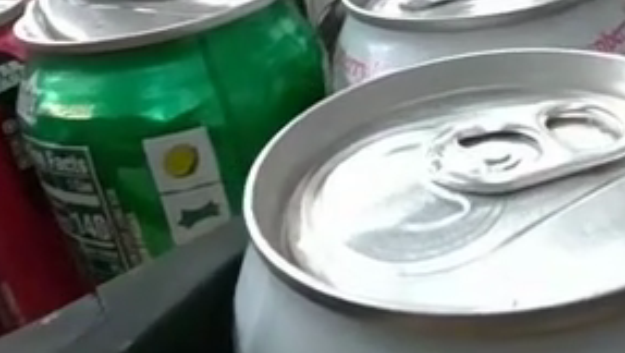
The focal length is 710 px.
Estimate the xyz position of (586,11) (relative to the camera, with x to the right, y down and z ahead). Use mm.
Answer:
(50, -30, 120)

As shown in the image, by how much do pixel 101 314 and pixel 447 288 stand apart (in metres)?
0.035

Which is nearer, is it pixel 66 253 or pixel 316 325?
pixel 316 325

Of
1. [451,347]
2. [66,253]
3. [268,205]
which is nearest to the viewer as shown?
[451,347]

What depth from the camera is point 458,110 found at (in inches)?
3.53

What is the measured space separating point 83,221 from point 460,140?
0.096 meters

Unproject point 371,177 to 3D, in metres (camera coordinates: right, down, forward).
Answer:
(0.007, 0.000, 0.083)

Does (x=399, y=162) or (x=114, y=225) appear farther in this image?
(x=114, y=225)

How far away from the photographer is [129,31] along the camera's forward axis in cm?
14.0

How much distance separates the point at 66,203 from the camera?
0.155m

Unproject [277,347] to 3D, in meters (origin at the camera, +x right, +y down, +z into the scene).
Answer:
(-0.003, 0.017, 0.075)

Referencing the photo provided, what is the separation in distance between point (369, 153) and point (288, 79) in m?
0.062

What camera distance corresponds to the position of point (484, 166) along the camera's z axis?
77 mm

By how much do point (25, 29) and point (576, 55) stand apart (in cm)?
11.3

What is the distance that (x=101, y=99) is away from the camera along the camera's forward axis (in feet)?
0.464

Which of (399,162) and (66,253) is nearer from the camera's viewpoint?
(399,162)

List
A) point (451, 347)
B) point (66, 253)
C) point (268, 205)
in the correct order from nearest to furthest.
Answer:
point (451, 347), point (268, 205), point (66, 253)

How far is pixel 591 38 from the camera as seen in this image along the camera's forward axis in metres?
0.119

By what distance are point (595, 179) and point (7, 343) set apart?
5.9 centimetres

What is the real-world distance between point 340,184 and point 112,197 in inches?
2.96

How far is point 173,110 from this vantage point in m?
0.139

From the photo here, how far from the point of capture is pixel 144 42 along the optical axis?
139 mm

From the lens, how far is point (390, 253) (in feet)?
0.235
